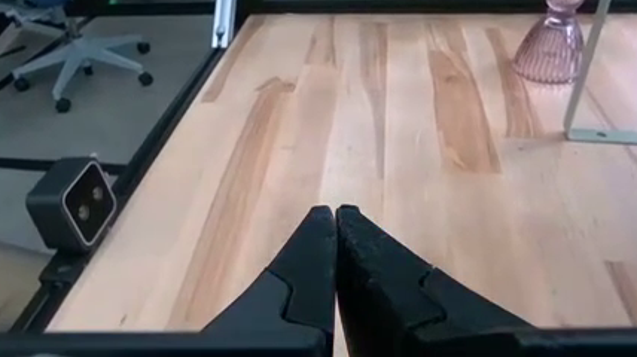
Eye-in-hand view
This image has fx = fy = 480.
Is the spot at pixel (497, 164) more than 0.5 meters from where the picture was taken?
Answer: No
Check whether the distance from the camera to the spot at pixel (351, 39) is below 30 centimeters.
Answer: No
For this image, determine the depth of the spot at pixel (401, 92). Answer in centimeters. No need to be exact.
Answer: Approximately 47 centimeters
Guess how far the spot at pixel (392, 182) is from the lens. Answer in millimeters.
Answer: Approximately 363 millimeters
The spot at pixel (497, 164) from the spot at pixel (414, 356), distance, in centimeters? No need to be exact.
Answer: Approximately 34 centimeters
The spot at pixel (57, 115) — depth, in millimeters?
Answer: Approximately 2029 millimeters
